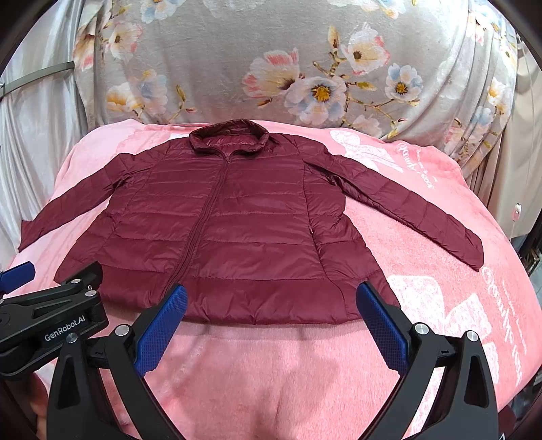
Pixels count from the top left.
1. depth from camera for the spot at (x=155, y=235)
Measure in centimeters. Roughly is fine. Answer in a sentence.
The distance between the lens and the spot at (x=155, y=235) is 28 centimeters.
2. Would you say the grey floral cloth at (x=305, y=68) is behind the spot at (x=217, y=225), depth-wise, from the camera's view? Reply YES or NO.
YES
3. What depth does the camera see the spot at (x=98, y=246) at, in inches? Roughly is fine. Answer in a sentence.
The distance between the lens and the spot at (x=98, y=246) is 10 inches.
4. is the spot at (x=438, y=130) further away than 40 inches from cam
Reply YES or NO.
NO
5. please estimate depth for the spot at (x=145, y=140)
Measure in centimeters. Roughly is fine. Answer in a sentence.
The spot at (x=145, y=140) lies at roughly 56 centimeters from the camera.
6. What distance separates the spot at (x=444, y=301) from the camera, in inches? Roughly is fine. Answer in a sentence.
The range from the camera to the spot at (x=444, y=301) is 9 inches.
